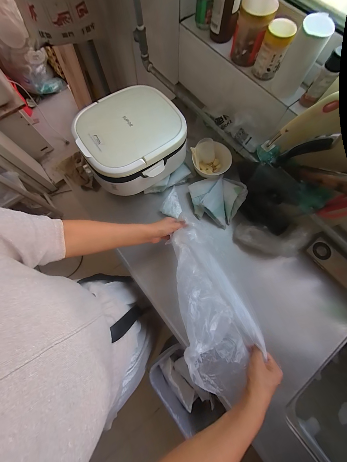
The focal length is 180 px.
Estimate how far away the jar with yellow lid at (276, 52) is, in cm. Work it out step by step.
Edge pixels: (287, 18), (258, 79)
Real size ≈ 16.9 cm
Size in the image = sqrt((287 - 258)^2 + (79 - 18)^2) = 68 px
Depth = focal length * real size / size in the image = 180 * 16.9 / 68 = 44.7 cm
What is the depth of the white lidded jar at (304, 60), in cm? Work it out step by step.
Edge pixels: (325, 13), (277, 98)
Real size ≈ 22.2 cm
Size in the image = sqrt((325 - 277)^2 + (98 - 13)^2) = 98 px
Depth = focal length * real size / size in the image = 180 * 22.2 / 98 = 40.8 cm
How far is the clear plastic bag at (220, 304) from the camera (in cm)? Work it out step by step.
Edge pixels: (190, 220), (230, 407)
Real size ≈ 44.0 cm
Size in the image = sqrt((230 - 190)^2 + (407 - 220)^2) = 191 px
Depth = focal length * real size / size in the image = 180 * 44.0 / 191 = 41.5 cm
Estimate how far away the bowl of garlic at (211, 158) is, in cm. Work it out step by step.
Edge pixels: (191, 158), (232, 158)
Real size ≈ 14.4 cm
Size in the image = 232 - 191 = 41 px
Depth = focal length * real size / size in the image = 180 * 14.4 / 41 = 63.2 cm
